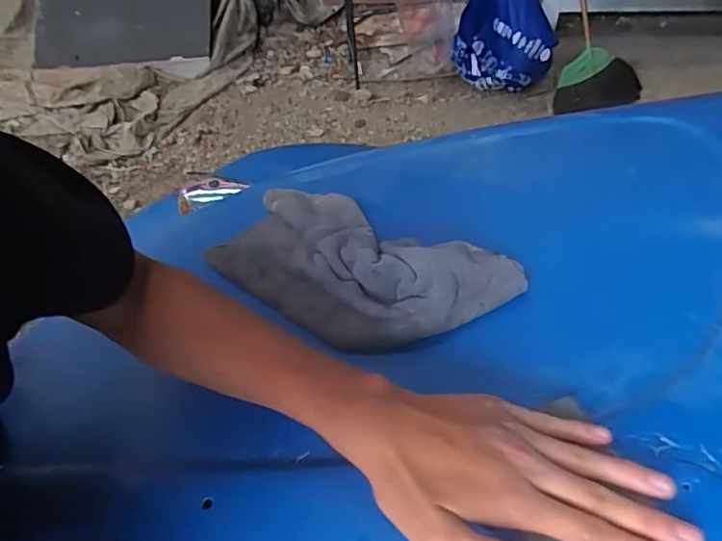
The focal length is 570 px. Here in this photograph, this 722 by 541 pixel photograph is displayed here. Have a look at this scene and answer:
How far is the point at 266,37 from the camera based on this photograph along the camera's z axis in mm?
2497

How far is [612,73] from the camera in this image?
6.680 feet

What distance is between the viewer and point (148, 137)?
212.8 centimetres

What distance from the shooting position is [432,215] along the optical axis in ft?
2.029

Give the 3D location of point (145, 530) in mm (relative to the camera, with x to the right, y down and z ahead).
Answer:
(-147, 177, 387)

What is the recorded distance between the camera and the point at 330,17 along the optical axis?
2549 millimetres

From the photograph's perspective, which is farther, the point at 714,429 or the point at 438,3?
the point at 438,3

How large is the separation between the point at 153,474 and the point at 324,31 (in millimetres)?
2427

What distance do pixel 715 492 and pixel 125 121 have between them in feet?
7.246

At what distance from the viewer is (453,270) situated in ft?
1.447

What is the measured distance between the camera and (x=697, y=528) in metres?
0.296

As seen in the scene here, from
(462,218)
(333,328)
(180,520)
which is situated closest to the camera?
(180,520)

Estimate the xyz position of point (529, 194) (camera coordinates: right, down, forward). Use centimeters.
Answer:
(18.1, -8.1, 60.9)

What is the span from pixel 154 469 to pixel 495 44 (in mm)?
1978

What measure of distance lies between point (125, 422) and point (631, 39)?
2.502m

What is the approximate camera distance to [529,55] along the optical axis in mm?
1946

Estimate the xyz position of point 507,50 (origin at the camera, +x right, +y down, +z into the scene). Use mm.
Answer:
(511, -765, 1978)

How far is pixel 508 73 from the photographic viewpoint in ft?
6.586

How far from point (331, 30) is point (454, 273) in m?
2.346

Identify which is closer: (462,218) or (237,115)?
(462,218)

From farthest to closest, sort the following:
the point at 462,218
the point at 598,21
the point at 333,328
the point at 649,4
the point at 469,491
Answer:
the point at 598,21
the point at 649,4
the point at 462,218
the point at 333,328
the point at 469,491

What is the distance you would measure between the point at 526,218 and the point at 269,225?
27.7 cm

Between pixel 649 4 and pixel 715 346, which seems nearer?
pixel 715 346
